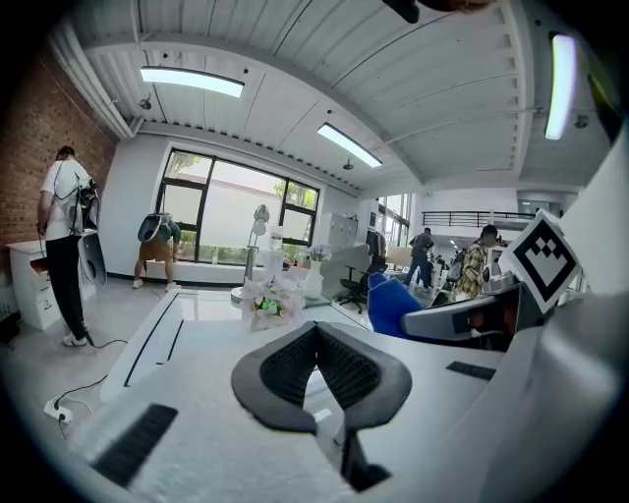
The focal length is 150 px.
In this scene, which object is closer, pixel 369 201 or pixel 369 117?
pixel 369 117

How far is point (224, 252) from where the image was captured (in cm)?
286.8

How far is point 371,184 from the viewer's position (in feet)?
12.034

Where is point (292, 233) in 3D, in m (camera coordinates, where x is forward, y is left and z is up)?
(3.707, 0.552, 0.436)

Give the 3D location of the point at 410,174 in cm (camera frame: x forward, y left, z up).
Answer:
(240.8, -186.6, 148.4)

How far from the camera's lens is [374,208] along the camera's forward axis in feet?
15.684

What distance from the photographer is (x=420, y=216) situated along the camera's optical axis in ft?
23.202

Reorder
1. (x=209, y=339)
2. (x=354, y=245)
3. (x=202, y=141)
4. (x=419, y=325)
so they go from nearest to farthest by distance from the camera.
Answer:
(x=419, y=325) < (x=209, y=339) < (x=202, y=141) < (x=354, y=245)

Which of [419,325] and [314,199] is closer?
[419,325]

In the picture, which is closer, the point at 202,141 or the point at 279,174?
the point at 202,141

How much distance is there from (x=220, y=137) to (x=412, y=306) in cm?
354.9

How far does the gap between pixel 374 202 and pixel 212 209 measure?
15.482 ft

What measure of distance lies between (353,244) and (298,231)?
57.96 inches

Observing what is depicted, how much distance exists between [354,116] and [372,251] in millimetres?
3516

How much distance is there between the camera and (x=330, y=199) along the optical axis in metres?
3.776

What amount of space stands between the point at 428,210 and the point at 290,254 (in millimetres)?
8064

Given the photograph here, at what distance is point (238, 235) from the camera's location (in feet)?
9.781

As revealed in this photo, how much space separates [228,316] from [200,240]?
2926 millimetres

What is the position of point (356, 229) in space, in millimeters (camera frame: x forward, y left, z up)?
(3795, -1103, 556)

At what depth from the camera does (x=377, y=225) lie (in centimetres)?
511.7

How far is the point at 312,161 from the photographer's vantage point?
119.80 inches

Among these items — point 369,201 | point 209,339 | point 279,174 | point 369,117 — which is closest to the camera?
point 209,339

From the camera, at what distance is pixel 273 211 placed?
334.2 cm
